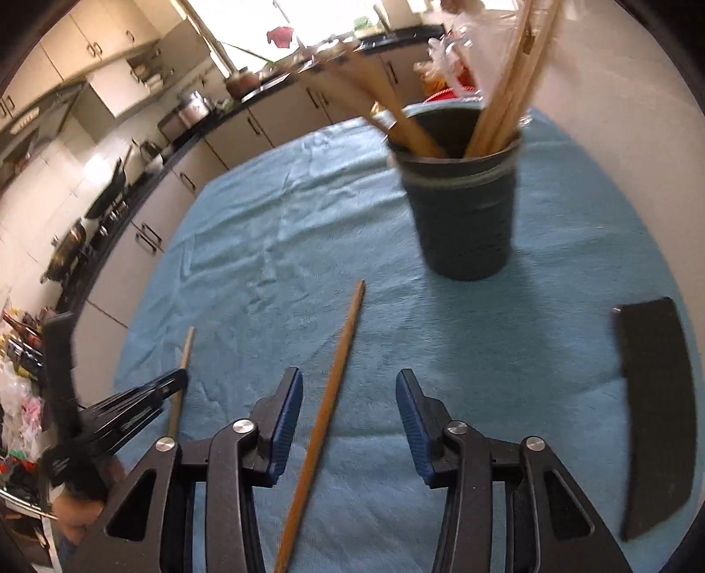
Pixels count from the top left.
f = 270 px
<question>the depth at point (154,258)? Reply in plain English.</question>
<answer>Close to 95.9 cm.</answer>
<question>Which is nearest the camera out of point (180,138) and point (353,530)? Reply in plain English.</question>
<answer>That's point (353,530).</answer>
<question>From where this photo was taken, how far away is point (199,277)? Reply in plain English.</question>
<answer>Point (199,277) sits about 32.1 cm away.</answer>
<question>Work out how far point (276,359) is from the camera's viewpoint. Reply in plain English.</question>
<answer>I'd estimate 20.8 cm.</answer>
